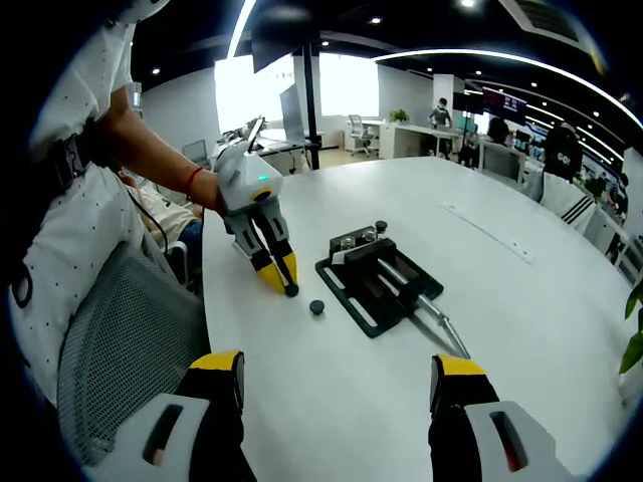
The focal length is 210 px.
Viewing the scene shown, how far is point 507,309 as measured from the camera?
227 millimetres

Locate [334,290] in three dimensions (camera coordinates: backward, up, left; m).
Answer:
(-0.287, -0.051, -0.005)

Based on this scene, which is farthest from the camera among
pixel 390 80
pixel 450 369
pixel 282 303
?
pixel 390 80

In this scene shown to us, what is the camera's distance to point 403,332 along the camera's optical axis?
232mm

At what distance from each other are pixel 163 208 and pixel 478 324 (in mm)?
1276

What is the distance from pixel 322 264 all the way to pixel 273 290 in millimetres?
84

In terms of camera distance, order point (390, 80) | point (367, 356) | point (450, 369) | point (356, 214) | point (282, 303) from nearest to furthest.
point (450, 369), point (367, 356), point (282, 303), point (356, 214), point (390, 80)

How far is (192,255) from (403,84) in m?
5.679

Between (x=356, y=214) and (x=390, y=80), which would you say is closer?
(x=356, y=214)

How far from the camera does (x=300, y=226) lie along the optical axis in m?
0.430

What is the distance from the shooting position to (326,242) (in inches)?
14.99

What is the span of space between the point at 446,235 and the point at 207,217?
59.4cm

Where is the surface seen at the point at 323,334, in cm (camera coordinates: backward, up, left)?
(-23.8, -9.6, 0.9)

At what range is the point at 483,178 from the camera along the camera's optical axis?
2.384 ft

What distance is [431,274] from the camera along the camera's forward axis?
30.4 cm

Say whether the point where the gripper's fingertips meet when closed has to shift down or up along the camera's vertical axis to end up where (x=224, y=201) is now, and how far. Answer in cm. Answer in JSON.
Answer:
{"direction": "up", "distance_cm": 12.6}

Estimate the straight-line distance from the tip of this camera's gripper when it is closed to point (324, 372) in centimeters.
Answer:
9.9

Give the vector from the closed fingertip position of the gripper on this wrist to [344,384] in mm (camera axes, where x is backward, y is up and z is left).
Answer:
(-62, -72, -10)

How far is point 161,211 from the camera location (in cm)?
81.8

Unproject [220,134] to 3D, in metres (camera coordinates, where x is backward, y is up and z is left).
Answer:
(-3.230, 2.296, 2.119)

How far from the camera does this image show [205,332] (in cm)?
26.1

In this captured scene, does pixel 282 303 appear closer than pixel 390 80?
Yes

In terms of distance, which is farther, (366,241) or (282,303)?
(366,241)

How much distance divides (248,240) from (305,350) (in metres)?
0.159

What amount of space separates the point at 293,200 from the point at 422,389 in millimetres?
500

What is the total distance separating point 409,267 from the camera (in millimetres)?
288

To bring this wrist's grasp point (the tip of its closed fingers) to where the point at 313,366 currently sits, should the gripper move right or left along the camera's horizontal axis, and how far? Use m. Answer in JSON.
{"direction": "left", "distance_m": 0.022}
